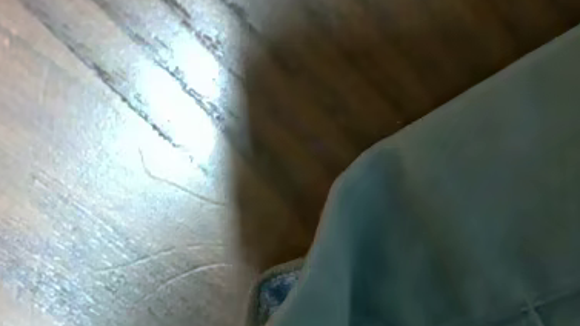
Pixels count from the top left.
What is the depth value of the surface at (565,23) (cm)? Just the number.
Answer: 6.7
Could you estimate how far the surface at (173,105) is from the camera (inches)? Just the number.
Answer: 3.1
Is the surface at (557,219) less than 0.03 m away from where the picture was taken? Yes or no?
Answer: no
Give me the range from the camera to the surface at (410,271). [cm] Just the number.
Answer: 8.3
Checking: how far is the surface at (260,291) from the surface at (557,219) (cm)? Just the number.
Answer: 5.3
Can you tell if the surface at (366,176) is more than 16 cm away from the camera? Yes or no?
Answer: no
